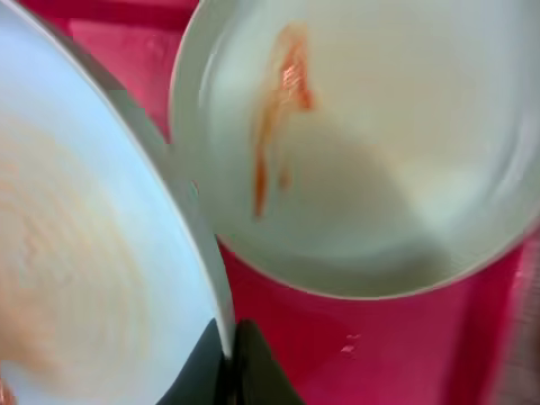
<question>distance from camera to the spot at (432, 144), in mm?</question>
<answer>Maybe 194 mm.</answer>
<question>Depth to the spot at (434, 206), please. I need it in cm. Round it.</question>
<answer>Close to 20 cm.</answer>
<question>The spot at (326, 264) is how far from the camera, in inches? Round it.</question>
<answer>8 in or so.</answer>
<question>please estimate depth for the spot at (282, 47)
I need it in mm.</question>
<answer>Roughly 191 mm from the viewpoint.</answer>
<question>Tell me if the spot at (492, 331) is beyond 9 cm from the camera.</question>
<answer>yes</answer>
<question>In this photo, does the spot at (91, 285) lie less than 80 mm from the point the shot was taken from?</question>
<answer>no</answer>
